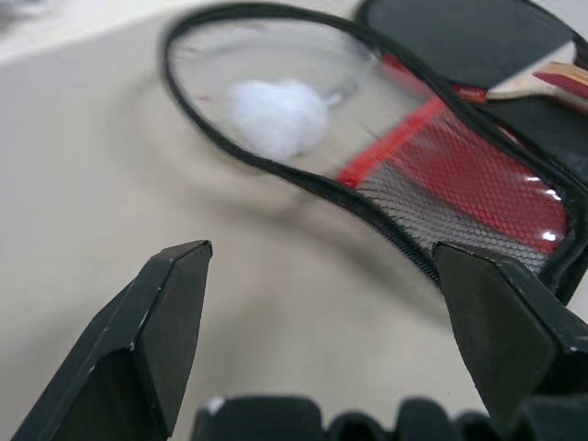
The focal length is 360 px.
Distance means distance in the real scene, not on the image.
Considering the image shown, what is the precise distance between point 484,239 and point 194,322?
0.138 metres

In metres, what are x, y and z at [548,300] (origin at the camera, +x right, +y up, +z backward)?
(0.047, -0.015, -0.066)

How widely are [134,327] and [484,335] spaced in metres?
0.070

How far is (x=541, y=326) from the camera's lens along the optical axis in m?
0.062

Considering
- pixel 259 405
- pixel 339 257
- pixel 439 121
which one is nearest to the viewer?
pixel 259 405

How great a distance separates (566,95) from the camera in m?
0.230

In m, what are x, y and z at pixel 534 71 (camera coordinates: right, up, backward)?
(0.165, 0.103, -0.245)

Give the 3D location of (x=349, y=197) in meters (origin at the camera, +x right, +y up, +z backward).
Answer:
(0.023, 0.010, -0.148)

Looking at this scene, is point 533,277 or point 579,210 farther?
point 579,210

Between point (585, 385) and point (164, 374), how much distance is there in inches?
2.86

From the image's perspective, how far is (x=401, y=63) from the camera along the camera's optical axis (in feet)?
0.753

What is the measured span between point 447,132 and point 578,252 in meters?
0.086

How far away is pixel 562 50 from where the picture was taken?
0.262 m

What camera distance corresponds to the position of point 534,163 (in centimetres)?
19.1

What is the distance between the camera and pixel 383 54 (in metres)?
0.234

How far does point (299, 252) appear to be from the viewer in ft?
0.490

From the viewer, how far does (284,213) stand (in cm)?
16.1

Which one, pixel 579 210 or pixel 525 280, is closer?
pixel 525 280

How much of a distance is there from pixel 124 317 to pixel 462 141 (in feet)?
0.631

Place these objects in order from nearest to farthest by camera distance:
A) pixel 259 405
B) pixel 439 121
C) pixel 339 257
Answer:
pixel 259 405
pixel 339 257
pixel 439 121

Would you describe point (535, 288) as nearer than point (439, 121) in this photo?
Yes

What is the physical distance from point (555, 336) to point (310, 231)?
4.14 inches

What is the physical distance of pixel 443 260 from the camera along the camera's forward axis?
0.327ft
